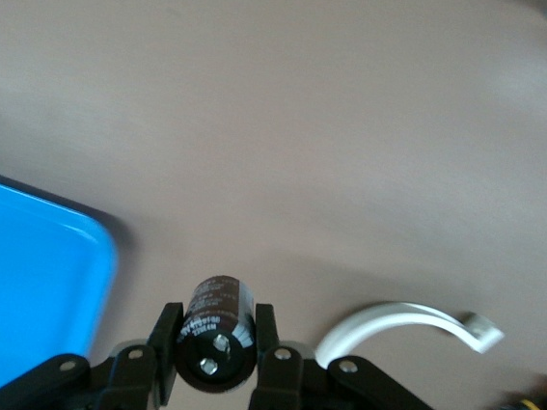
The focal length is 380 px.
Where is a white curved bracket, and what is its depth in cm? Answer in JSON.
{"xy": [479, 333], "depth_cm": 31.0}
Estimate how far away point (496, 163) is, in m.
0.318
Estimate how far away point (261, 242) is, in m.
0.322
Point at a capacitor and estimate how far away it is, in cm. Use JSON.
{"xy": [215, 342], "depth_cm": 13.2}
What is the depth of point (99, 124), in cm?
31.2
